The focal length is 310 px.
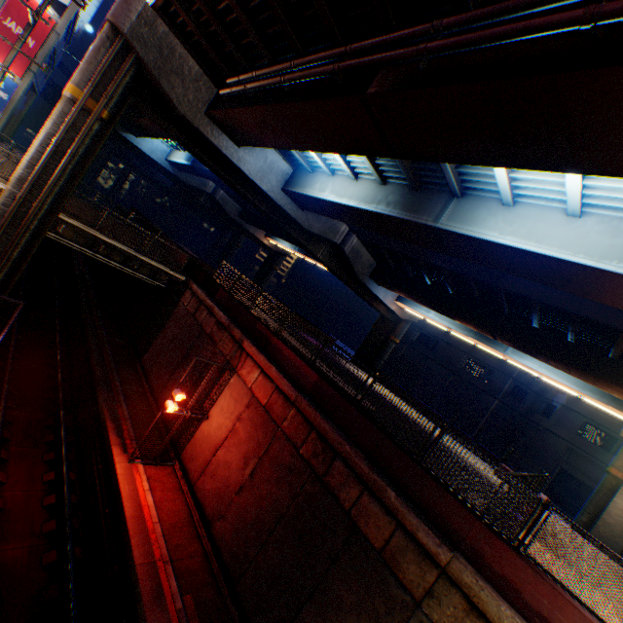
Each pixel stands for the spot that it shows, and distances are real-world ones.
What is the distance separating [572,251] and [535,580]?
768cm

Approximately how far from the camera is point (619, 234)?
7.82 m

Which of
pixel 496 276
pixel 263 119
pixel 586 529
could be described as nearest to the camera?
pixel 263 119

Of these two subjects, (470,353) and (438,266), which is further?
(470,353)

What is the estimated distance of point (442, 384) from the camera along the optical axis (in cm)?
3972

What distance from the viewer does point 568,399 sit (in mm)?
31891

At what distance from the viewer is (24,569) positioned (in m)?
8.53

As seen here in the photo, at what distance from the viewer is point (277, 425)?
1135 centimetres

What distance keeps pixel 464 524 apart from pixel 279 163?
58.3ft

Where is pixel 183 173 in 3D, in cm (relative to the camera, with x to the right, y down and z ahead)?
(-1576, -1696, 3834)

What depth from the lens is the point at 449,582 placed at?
22.5ft

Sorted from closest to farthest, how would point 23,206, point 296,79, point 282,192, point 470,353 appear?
point 296,79 < point 23,206 < point 282,192 < point 470,353

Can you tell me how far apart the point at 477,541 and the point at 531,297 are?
12.5 m

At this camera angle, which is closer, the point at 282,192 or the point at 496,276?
the point at 496,276

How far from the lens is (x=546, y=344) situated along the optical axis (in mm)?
17172

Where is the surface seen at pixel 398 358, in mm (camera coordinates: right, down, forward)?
(12446, 6745, 44500)

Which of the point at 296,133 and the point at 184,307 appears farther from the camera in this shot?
the point at 184,307

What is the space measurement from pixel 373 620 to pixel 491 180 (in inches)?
485

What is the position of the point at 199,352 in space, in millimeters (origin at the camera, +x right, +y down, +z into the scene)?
(-5854, 2154, 16219)

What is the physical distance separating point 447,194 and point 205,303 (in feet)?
42.4

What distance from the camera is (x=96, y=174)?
7044 cm

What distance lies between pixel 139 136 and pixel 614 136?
39451 mm

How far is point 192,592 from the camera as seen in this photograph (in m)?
9.36
